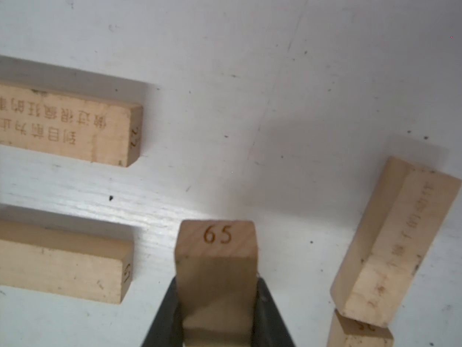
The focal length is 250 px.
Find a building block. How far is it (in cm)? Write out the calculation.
Location: (47, 121)
Edges: (39, 151), (49, 91)
Apparent span = √((49 - 39)² + (151 - 91)²) = 61 px
Actual span ≈ 2.4 cm
Depth = focal length · actual span / apparent span = 250 · 2.4 / 61 = 9.8 cm
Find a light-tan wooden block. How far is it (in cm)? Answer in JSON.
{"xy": [216, 248], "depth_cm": 7.3}
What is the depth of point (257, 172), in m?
0.118
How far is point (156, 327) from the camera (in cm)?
7.0
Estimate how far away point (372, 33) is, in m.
0.103
